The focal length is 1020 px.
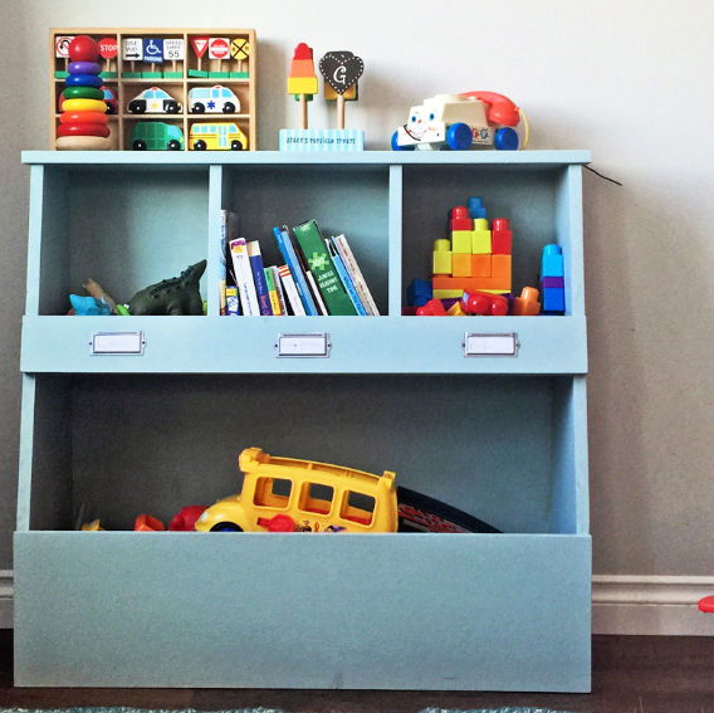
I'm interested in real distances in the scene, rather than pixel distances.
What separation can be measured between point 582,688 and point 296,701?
1.66ft

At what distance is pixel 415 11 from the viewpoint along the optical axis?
6.85 feet

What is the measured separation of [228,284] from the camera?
6.28ft

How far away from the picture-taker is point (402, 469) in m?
2.12

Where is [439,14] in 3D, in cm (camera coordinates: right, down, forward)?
(17, -71, 209)

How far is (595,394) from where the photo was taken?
2.12 meters

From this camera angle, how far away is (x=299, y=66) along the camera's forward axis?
6.50ft

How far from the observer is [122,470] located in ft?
7.04

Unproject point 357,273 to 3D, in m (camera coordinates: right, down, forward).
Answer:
(0.00, -0.16, 1.92)

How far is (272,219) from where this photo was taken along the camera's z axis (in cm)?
211

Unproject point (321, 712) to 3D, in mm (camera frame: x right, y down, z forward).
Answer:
(-60, 599, 1746)

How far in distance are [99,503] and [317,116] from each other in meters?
0.92

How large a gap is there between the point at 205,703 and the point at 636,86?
1456mm

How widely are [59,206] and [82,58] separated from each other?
0.29 m

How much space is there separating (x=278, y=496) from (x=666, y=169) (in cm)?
104

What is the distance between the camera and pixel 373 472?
2.12m

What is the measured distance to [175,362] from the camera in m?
1.87

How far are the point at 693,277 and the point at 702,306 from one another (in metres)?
0.06
